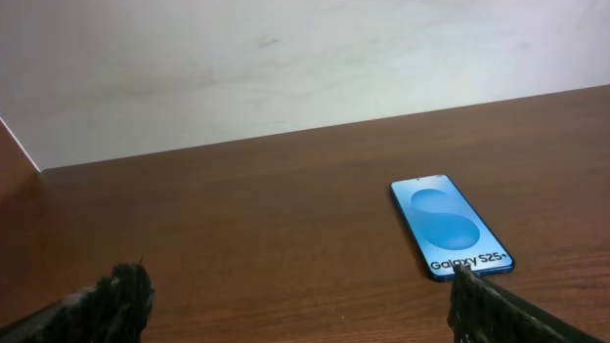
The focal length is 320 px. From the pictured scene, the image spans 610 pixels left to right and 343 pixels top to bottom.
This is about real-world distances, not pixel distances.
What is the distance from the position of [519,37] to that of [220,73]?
535 mm

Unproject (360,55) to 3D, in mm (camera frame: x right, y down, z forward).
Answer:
(98, -207, 564)

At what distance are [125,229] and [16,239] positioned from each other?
17.3 cm

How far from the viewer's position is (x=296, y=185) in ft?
1.523

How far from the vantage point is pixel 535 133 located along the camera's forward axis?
0.484m

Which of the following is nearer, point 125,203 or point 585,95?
point 125,203

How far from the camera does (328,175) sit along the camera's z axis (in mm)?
472

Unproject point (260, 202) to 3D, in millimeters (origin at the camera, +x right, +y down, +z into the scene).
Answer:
(-61, 43, 439)

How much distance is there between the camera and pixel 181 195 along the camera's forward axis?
0.488 meters

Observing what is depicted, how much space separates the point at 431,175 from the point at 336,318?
0.246m

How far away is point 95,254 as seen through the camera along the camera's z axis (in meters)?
0.398

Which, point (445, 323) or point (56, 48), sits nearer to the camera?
point (445, 323)

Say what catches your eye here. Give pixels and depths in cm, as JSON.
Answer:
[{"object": "pale wall", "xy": [287, 63], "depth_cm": 56.9}]

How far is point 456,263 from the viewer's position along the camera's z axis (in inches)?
11.50

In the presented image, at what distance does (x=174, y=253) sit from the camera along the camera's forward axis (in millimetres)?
376

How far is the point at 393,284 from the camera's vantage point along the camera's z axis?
29.0 cm

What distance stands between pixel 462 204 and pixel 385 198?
0.291ft
